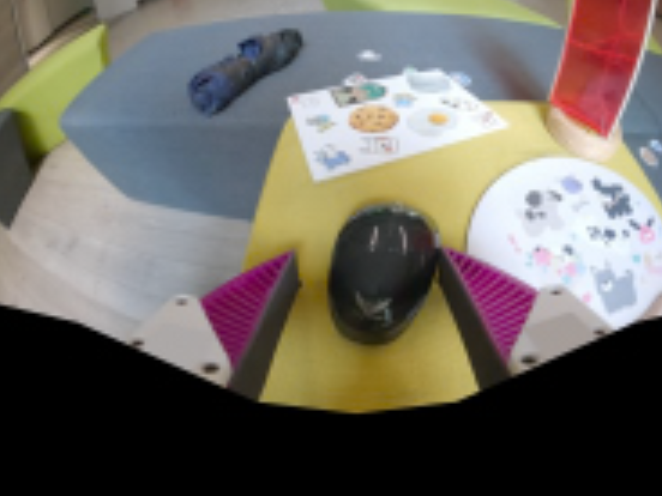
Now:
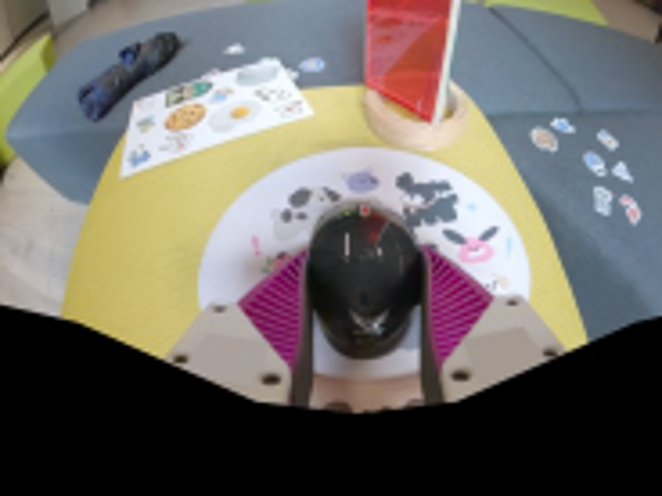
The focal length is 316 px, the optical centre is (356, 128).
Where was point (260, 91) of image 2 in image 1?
[446, 100]
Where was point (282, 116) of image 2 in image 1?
[483, 126]
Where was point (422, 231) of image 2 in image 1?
[618, 222]
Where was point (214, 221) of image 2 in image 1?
[462, 225]
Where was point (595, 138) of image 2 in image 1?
out of view
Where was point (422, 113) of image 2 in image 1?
[601, 130]
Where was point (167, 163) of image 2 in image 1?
[378, 166]
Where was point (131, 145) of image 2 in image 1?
[313, 145]
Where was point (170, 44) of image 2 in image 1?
[296, 42]
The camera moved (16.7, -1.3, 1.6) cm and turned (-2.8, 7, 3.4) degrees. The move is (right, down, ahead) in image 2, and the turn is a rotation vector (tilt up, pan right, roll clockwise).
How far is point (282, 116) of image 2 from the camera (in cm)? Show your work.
Same point in image 1: (483, 126)
Lens distortion: too large to triangulate
Depth ≈ 31.0 cm
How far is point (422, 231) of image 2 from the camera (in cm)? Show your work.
Same point in image 1: (618, 222)
Lens distortion: too large to triangulate
Depth ≈ 21.0 cm
